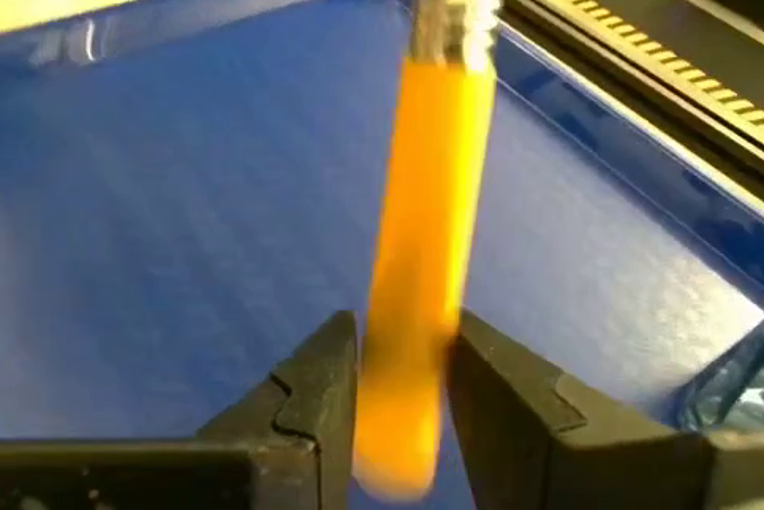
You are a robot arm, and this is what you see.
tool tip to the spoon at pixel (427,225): 1.1 inches
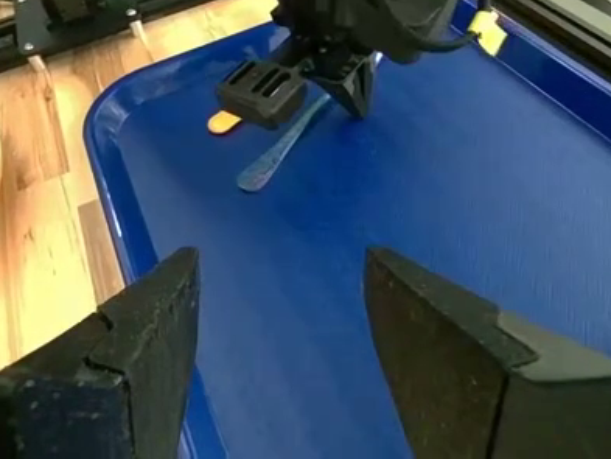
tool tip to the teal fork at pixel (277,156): 10.5 inches
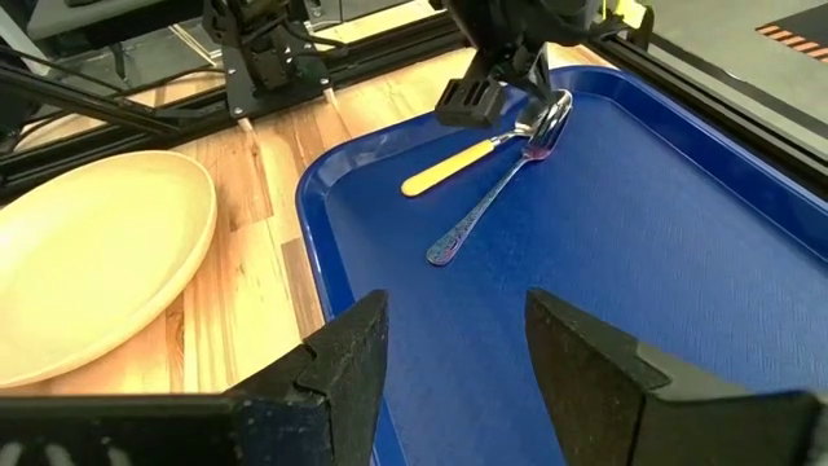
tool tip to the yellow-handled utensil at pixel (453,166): 11.7 inches
